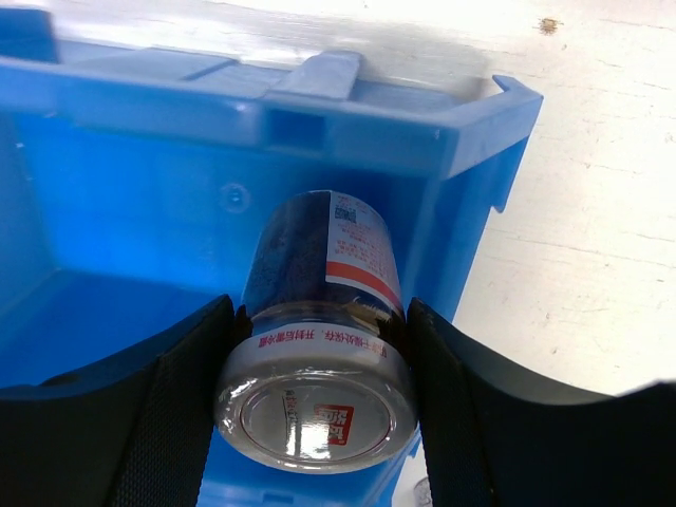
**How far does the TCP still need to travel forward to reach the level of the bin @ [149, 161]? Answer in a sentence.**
Looking down the gripper's axis, the fingertips are behind the bin by 85mm.

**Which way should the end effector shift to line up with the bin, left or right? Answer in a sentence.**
To bring the tool in line with the bin, nudge it left.

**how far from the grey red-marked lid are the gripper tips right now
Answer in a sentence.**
The distance separating the grey red-marked lid from the fingertips is 47mm.

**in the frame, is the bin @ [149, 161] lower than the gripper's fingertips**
No.

